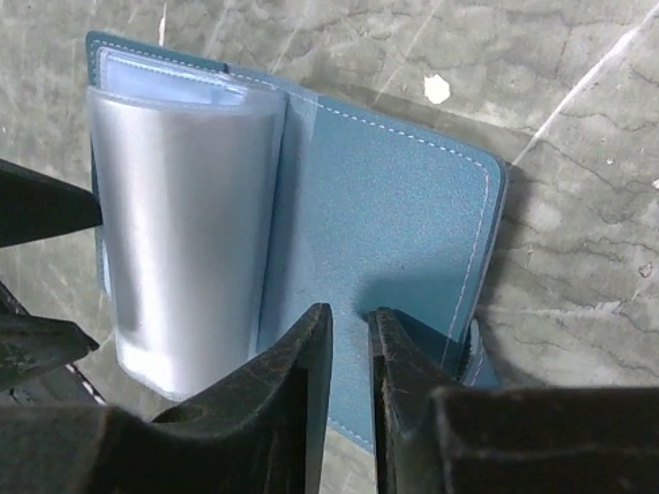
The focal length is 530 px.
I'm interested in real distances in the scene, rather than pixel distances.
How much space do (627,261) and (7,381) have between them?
16.2 cm

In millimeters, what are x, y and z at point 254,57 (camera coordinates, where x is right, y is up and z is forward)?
(-24, 60, 170)

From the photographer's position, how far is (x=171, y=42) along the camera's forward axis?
19.7 cm

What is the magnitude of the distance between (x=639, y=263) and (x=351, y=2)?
0.10 m

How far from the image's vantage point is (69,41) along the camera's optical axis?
246mm

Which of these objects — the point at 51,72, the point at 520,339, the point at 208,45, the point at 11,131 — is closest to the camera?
the point at 520,339

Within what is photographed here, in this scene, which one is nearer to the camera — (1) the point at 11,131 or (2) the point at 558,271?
(2) the point at 558,271

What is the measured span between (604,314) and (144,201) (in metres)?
0.12

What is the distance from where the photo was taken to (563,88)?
4.32 inches

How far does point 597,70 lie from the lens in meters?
0.10

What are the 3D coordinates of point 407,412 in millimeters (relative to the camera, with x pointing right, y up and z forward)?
(11, -24, 75)

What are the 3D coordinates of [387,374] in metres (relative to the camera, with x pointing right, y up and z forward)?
(0.010, -0.023, 0.093)

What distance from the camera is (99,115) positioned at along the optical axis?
0.493 ft

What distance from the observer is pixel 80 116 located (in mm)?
255

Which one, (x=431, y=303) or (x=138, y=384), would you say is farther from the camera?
(x=138, y=384)

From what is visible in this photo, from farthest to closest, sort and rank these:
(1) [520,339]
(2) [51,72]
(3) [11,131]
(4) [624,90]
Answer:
(3) [11,131], (2) [51,72], (1) [520,339], (4) [624,90]

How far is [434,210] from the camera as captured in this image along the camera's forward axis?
131 millimetres

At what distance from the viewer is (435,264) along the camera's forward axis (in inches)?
5.29

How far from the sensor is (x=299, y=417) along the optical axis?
8.9cm

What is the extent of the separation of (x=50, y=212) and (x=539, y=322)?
166mm

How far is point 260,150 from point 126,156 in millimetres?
36

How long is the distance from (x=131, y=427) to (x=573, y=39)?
110 millimetres

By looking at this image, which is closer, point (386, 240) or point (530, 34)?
point (530, 34)
